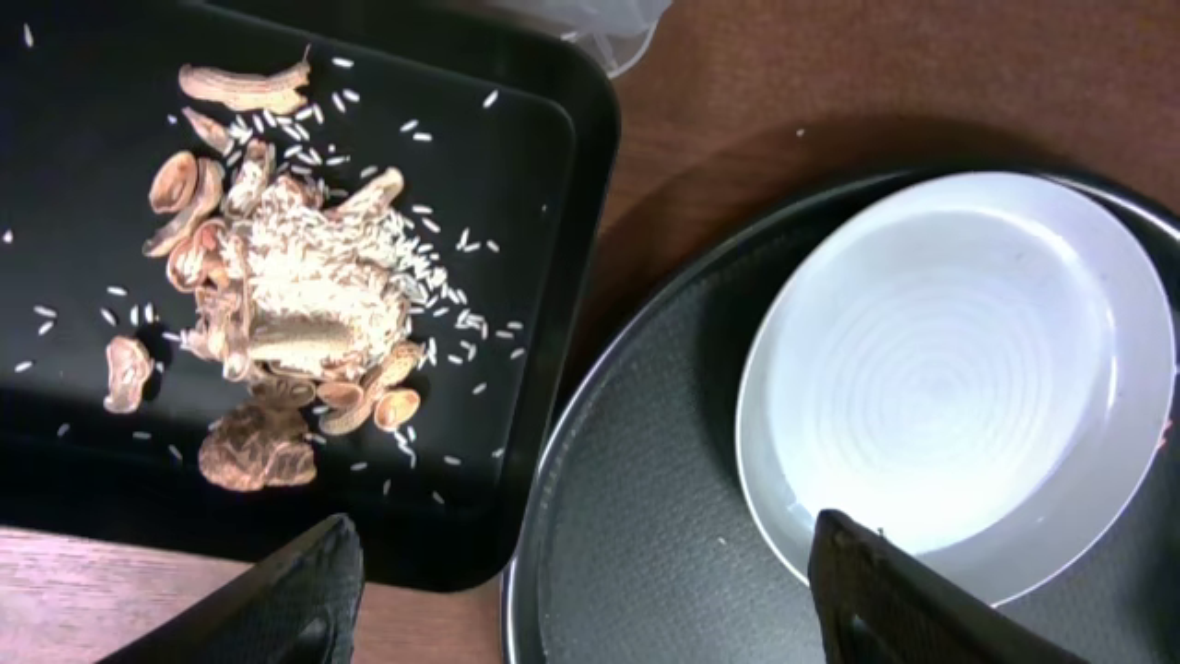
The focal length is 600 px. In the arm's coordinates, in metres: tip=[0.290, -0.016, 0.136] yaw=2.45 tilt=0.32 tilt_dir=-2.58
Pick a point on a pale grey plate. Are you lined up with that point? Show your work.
Pale grey plate: at (959, 351)
Spot straight below the gripper: (554, 381)
Offset right in the image ≈ 0.176 m
Offset up in the image ≈ 0.002 m
Image right, in the arm's axes = (cos(yaw), sin(yaw)) = (cos(2.45), sin(2.45)) = (-0.770, 0.638)
Image up, in the arm's axes = (-sin(yaw), cos(yaw)) = (-0.638, -0.770)
Move = offset right × image right + offset up × image up = 0.176 × (-0.770, 0.638) + 0.002 × (-0.638, -0.770) = (-0.137, 0.111) m
Target = tip + move = (0.290, -0.016) + (-0.137, 0.111) = (0.153, 0.095) m
Distance to move = √((-0.137)² + 0.111²) = 0.176 m
Lined up (within 0.02 m)? 0.176 ≥ 0.02, so no
